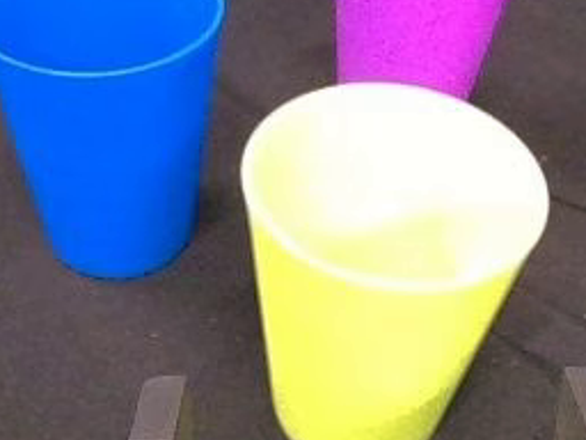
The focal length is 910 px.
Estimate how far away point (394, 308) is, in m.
0.17
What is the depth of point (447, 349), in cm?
18.4
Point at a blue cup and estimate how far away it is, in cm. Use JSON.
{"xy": [101, 106], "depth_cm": 21.5}
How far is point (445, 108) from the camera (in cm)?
21.1
